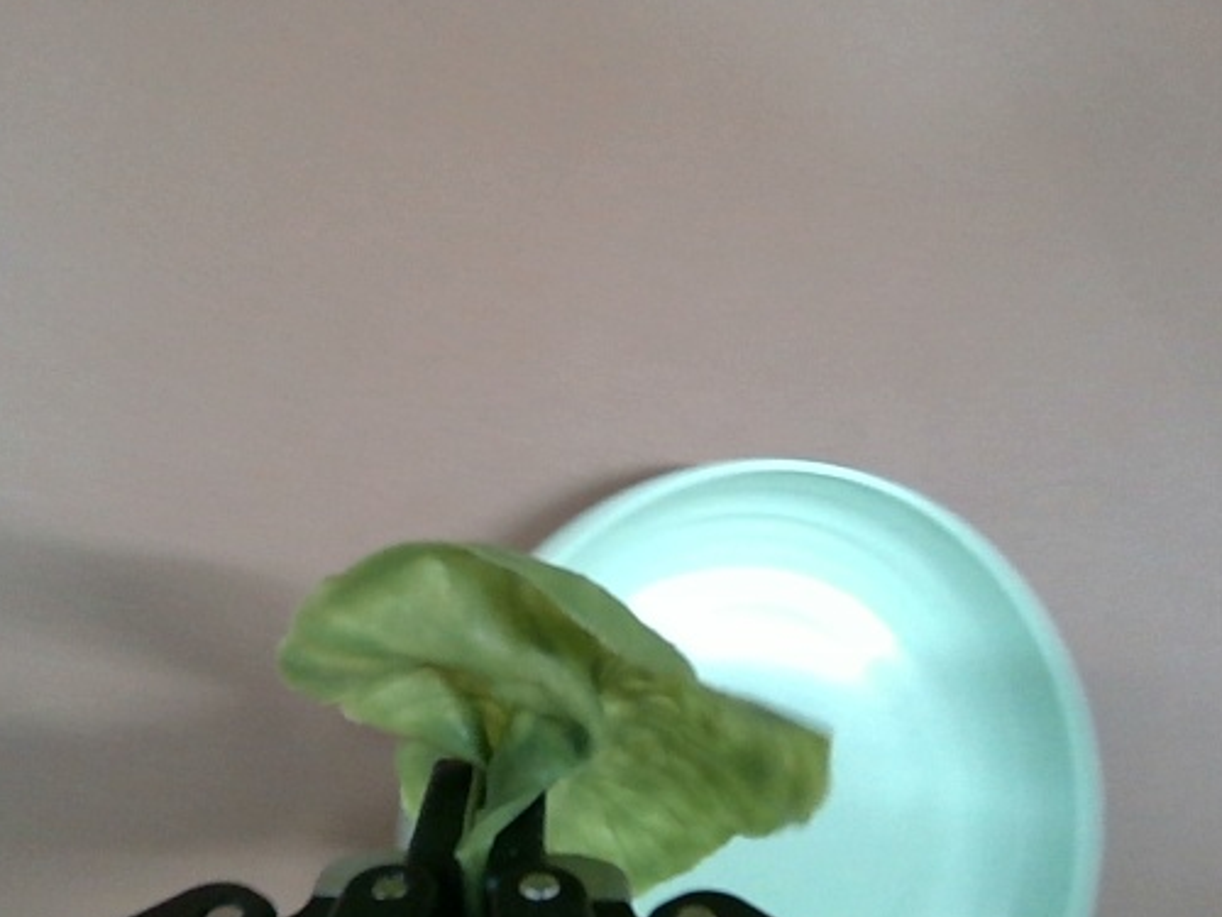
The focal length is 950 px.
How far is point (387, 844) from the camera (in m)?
0.26
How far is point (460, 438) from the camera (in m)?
0.27
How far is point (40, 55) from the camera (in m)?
0.25
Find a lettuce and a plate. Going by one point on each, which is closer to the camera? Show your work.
Lettuce: pixel (482, 654), depth ≈ 14.4 cm
Plate: pixel (829, 597), depth ≈ 27.5 cm
Comparison: 14.4 < 27.5
Answer: lettuce
